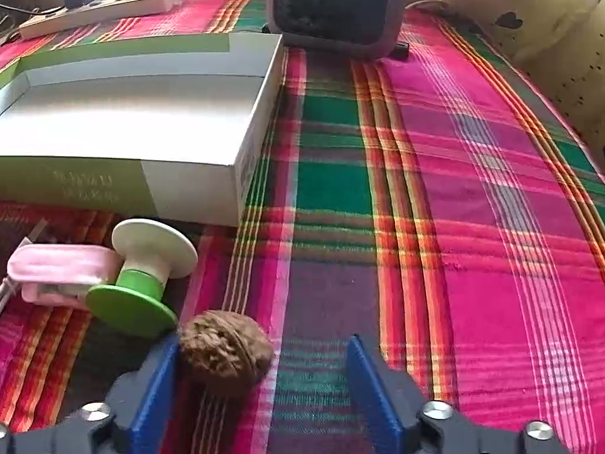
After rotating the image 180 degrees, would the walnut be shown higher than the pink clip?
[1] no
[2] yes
[2] yes
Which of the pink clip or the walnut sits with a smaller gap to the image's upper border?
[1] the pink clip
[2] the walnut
[1] the pink clip
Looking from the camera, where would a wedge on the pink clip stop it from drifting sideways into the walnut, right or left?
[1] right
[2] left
[1] right
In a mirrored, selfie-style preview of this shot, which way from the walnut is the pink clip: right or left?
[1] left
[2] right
[2] right
